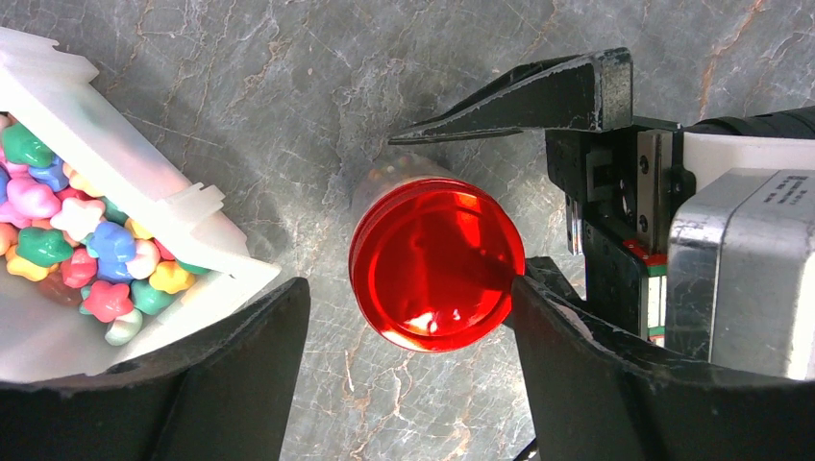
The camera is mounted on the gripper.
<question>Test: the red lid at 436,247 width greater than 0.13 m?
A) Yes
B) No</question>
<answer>B)</answer>
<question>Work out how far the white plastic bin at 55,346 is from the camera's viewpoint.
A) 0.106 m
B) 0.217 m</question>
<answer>B)</answer>
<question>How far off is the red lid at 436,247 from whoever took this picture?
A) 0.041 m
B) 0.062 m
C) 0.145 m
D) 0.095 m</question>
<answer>C)</answer>
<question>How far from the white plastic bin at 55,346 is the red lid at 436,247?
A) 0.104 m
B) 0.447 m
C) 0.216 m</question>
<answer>C)</answer>
